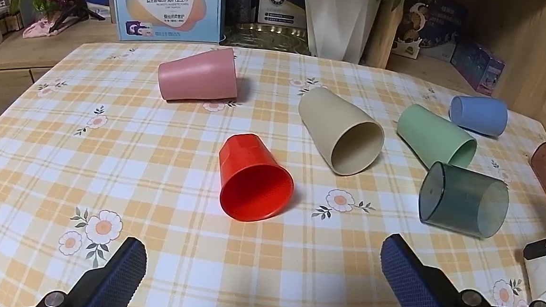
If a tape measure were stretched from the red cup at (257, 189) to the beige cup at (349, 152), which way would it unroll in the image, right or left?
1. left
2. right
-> 2
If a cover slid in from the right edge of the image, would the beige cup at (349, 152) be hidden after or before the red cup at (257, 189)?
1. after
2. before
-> 2
